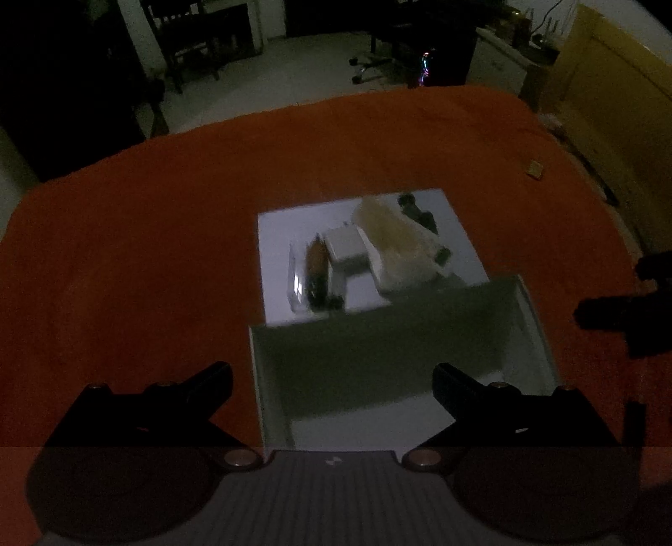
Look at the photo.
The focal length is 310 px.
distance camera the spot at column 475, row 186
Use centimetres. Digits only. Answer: 60.0
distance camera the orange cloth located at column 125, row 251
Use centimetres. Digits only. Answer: 55.0
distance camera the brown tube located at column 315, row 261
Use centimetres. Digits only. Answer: 47.3
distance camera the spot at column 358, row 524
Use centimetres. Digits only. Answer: 4.2
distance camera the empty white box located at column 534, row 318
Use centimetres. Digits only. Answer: 34.1
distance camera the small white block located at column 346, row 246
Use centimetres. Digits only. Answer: 47.5
